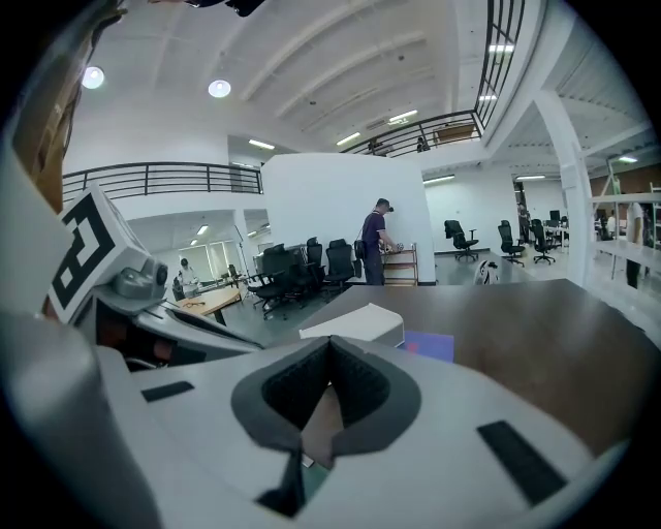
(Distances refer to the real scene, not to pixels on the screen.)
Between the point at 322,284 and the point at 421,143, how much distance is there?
4.551 meters

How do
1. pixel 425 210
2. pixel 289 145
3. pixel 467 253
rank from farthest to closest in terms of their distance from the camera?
pixel 289 145
pixel 467 253
pixel 425 210

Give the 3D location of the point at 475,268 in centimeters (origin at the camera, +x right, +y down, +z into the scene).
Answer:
(328.2, 16.0, 275.5)

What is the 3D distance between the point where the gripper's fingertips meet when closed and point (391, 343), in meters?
0.342

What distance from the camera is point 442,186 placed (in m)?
3.931

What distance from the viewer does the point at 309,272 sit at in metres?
2.812

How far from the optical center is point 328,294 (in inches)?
117.45

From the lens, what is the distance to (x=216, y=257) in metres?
5.493

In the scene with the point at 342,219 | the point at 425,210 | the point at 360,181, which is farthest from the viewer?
the point at 342,219

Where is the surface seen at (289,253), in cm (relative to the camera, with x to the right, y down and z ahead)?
(-72.6, -13.3, 272.5)

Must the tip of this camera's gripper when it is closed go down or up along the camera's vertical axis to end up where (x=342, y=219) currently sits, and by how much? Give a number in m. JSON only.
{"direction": "up", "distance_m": 0.867}

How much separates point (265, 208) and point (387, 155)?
12.685ft

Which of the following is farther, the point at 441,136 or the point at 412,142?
the point at 412,142

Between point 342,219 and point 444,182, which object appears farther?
point 444,182

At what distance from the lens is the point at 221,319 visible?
4.326 ft

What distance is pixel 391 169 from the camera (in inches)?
93.85

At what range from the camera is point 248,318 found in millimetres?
2519

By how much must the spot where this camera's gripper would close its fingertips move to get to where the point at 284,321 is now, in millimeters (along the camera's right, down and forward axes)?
(-690, 874, 2123)

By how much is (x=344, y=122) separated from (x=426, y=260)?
668.1 cm

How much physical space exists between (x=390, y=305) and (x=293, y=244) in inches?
134.79

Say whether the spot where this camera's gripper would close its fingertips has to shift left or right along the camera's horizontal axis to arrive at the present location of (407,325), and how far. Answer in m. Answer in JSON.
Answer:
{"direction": "right", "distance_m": 0.256}

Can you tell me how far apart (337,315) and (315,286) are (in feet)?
8.682

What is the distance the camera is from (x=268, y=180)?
3865mm

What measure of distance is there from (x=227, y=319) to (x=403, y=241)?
11.509ft

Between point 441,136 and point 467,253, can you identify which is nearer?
point 441,136

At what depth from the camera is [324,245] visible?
3.308 m

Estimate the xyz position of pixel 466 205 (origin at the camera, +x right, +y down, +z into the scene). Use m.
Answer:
(4.071, -1.677, 3.627)
